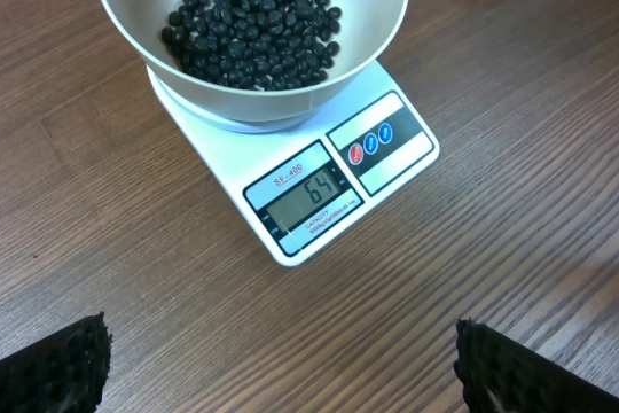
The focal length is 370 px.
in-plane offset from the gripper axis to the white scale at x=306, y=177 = Right 1.1 centimetres, then down 2.2 centimetres.
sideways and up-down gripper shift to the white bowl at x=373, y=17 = Right 5.1 centimetres, then up 7.7 centimetres.
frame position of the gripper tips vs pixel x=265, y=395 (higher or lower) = Higher.
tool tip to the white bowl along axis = 18.8 centimetres.
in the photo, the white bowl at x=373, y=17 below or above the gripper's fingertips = Above.
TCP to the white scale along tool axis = 16.9 centimetres.
